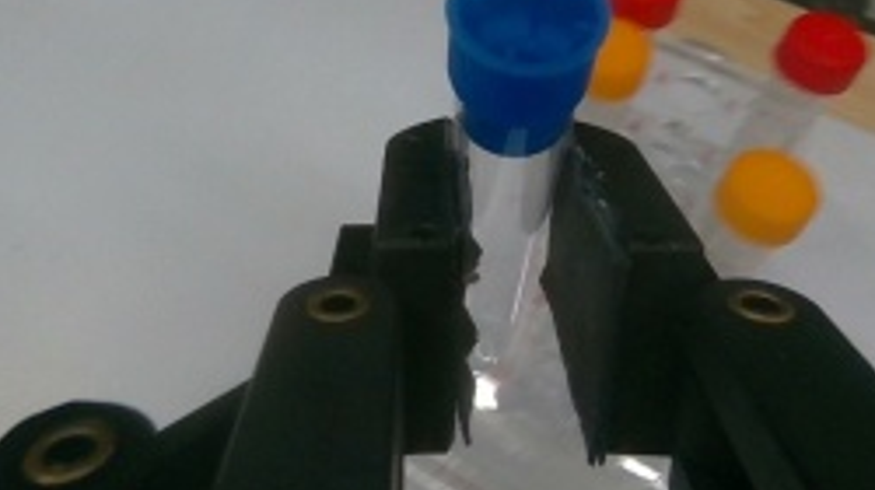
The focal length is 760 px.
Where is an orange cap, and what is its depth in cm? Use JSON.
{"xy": [768, 197], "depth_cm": 16.7}
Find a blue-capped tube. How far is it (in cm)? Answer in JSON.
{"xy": [526, 1], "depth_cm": 6.7}
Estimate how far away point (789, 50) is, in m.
0.194
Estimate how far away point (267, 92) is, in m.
0.338
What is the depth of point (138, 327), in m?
0.266
